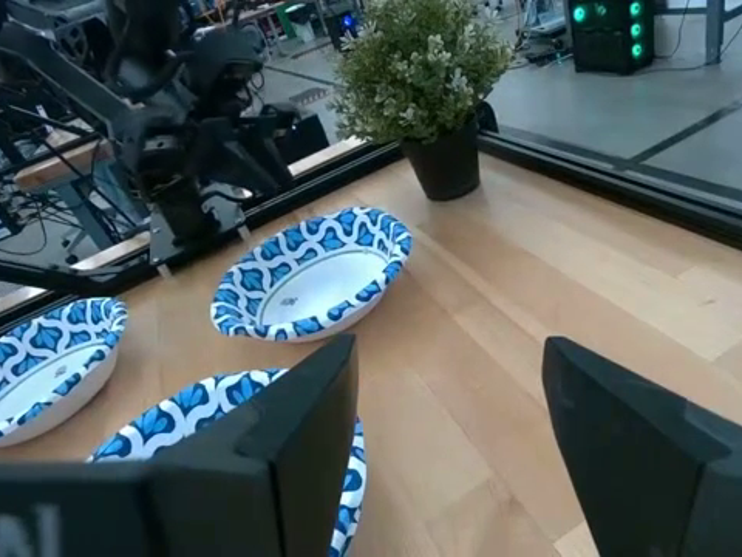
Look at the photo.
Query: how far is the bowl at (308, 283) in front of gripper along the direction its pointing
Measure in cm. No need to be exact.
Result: 37 cm
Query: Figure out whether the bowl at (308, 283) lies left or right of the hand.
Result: left
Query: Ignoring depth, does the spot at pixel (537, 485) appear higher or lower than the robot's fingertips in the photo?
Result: lower
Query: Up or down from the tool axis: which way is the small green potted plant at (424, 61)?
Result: up
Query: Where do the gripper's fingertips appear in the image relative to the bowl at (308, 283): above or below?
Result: below
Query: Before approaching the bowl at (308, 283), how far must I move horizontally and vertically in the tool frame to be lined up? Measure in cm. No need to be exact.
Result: left by 11 cm and down by 12 cm
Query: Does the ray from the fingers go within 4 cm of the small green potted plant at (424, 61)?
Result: no
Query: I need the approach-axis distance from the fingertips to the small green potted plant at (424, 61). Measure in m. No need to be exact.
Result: 0.39 m
